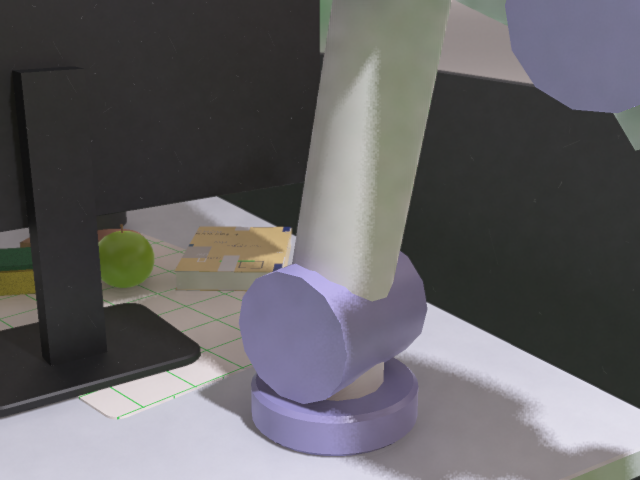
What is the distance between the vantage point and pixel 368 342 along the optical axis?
2.183ft

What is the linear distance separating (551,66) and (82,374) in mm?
521

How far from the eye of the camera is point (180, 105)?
0.850 m

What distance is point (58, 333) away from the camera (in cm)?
80.6

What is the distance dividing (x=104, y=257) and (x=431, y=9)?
0.558m

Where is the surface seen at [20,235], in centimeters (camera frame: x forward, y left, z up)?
(125.0, 43.0, 0.6)

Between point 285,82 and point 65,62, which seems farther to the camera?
point 285,82

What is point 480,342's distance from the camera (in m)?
0.890

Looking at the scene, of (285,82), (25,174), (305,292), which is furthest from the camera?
(285,82)

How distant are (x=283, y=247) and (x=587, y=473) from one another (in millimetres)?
535

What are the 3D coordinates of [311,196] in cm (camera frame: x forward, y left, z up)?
(65.5, 0.6, 3.3)

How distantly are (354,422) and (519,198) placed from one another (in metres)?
0.498

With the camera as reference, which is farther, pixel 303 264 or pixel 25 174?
pixel 25 174

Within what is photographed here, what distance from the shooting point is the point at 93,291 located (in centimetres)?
81.6

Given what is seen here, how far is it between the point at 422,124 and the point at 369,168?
5.1cm

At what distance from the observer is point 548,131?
1016mm

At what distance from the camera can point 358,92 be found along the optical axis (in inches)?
23.78

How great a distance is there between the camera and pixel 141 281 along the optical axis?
1029mm

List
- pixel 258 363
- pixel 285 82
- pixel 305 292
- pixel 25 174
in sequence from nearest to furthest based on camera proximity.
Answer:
pixel 305 292 < pixel 258 363 < pixel 25 174 < pixel 285 82

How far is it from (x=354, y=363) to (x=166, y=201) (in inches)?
11.98

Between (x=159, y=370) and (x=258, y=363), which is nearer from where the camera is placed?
(x=258, y=363)

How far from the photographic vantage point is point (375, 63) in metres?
0.594

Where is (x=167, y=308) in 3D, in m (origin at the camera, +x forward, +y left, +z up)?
(0.974, 0.171, -0.077)
